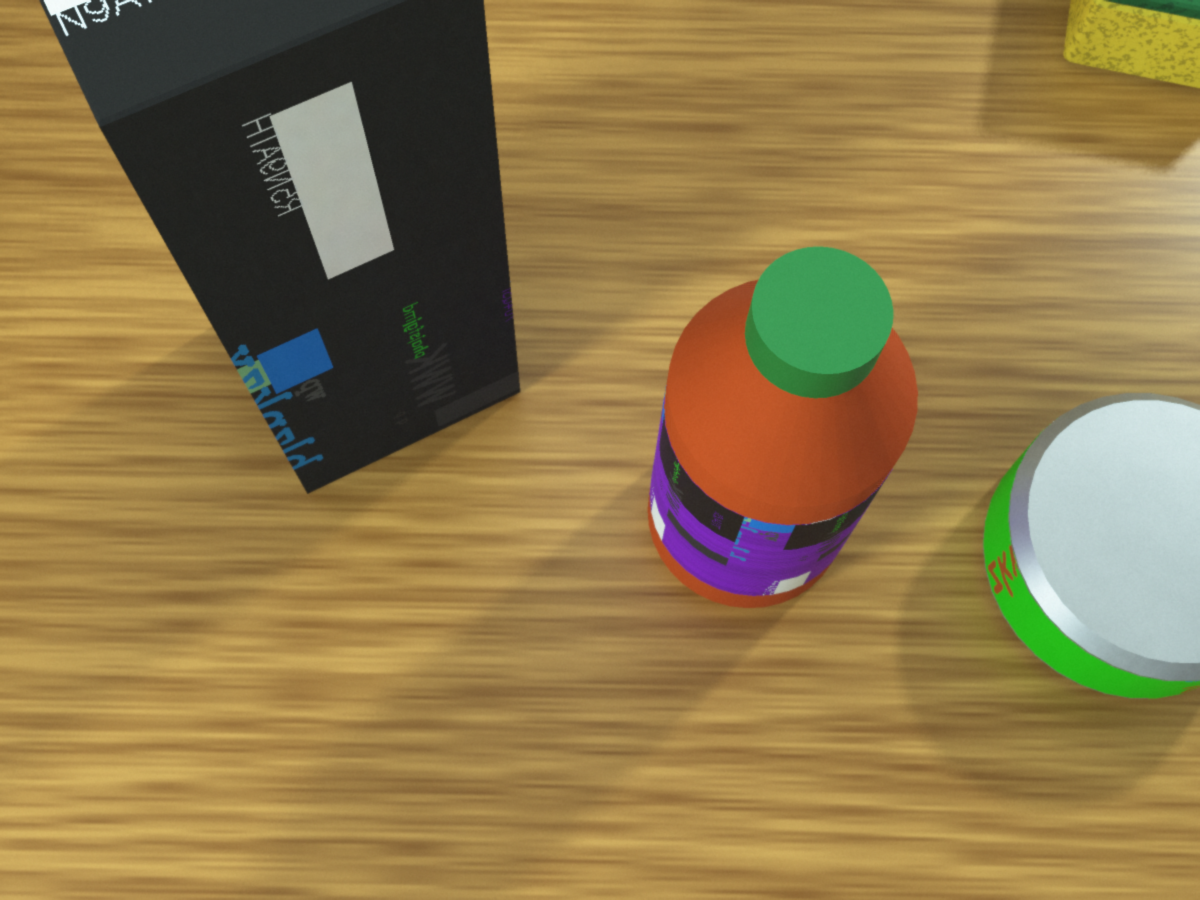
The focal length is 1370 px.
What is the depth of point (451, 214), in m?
0.317
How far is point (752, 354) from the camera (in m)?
0.297
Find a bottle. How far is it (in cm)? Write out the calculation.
Pixel: (778, 428)
Edge pixels: (672, 358), (878, 490)
Size in pixels = sqrt((878 - 672)^2 + (490 - 358)^2) = 245 px
Actual size: about 5.8 cm
Depth = focal length * actual size / size in pixels = 1370 * 5.8 / 245 = 32.4 cm
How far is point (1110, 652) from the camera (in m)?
0.372
